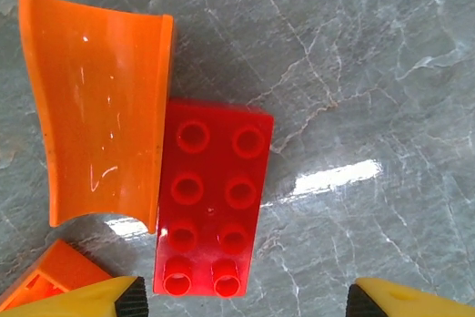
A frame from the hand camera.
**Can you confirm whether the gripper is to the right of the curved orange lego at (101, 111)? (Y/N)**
Y

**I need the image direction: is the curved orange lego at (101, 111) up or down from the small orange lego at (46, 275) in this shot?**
up

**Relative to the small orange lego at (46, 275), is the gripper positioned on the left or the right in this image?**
right

